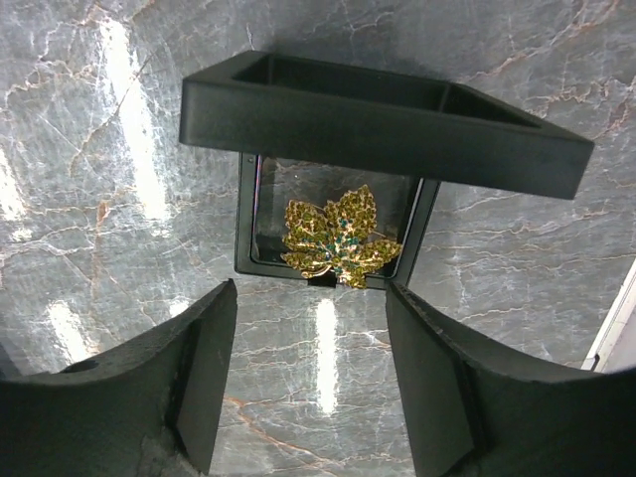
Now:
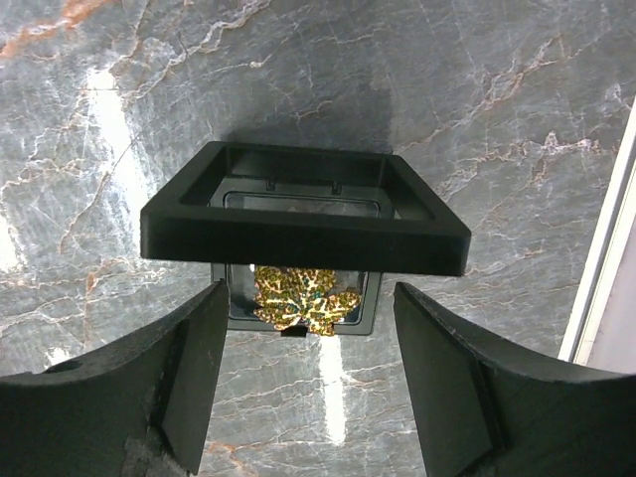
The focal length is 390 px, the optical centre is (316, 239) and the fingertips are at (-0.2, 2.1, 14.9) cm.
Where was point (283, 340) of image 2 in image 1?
[307, 291]
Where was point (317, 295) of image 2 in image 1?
[353, 241]
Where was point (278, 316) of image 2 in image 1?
[307, 262]
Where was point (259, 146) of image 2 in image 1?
[306, 60]
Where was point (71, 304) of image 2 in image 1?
[79, 235]
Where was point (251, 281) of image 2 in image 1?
[282, 221]
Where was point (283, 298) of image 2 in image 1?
[315, 242]
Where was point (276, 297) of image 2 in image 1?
[307, 239]
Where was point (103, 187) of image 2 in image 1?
[122, 100]
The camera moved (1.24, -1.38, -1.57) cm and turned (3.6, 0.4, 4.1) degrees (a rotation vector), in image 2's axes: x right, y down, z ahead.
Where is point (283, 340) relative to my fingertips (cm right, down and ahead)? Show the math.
In image 1: (307, 291)
Lens distortion: small
Without the rotation = (307, 291) rotated by (-3.6, -0.4, -4.1) degrees = (309, 317)
Parallax in x = 309 - 283 = 26 px
Pixels from centre = 309 - 316 = -7 px
Depth = (focal length · move right - pixels from centre · move ahead) / parallax = (390 · 1.24 - (-7) · (-1.57)) / 26 = (483.6 - 10.99) / 26 = 472.61 / 26 = 18.2 cm
Right of the camera = (x - centre x) · depth / focal length = (283 - 316) · 18.2 / 390 = -1.5 cm
Down from the camera = (y - centre y) · depth / focal length = (340 - 239) · 18.2 / 390 = 4.7 cm
From the fingertips = (right, down, depth) - fingertips = (-1.5, 4.7, 18.2) - (-0.2, 2.1, 14.9) = (-1.3, 2.6, 3.3) cm
Would closing now pinch that exact spot? no
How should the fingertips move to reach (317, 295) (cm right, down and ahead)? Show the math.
In image 1: (353, 241)
Lens distortion: small
Without the rotation = (353, 241) rotated by (-3.6, -0.4, -4.1) degrees = (351, 263)
Parallax in x = 351 - 317 = 34 px
Pixels from centre = 351 - 316 = 35 px
Depth = (focal length · move right - pixels from centre · move ahead) / parallax = (390 · 1.24 - 35 · (-1.57)) / 34 = (483.6 - (-54.95)) / 34 = 538.55 / 34 = 15.8 cm
Right of the camera = (x - centre x) · depth / focal length = (317 - 316) · 15.8 / 390 = 0.0 cm
Down from the camera = (y - centre y) · depth / focal length = (295 - 239) · 15.8 / 390 = 2.3 cm
From the fingertips = (right, down, depth) - fingertips = (0.0, 2.3, 15.8) - (-0.2, 2.1, 14.9) = (0.2, 0.2, 0.9) cm
Would closing now pinch that exact spot? yes
